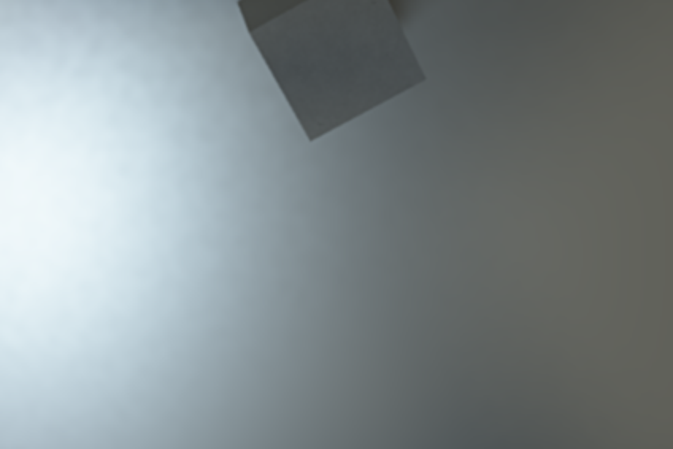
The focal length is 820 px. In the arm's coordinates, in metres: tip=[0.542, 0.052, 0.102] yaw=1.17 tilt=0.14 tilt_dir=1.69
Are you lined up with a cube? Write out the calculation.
Cube: at (330, 40)
Spot straight below the gripper: (249, 61)
Offset right in the image ≈ 0.017 m
Offset up in the image ≈ 0.015 m
Image right, in the arm's axes = (cos(yaw), sin(yaw)) = (cos(1.17), sin(1.17)) = (0.390, 0.921)
Image up, in the arm's axes = (-sin(yaw), cos(yaw)) = (-0.921, 0.390)
Move = offset right × image right + offset up × image up = 0.017 × (0.390, 0.921) + 0.015 × (-0.921, 0.390) = (-0.007, 0.022) m
Target = tip + move = (0.542, 0.052) + (-0.007, 0.022) = (0.535, 0.074) m
Distance to move = √((-0.007)² + 0.022²) = 0.023 m
Lined up (within 0.02 m)? 0.023 ≥ 0.02, so no
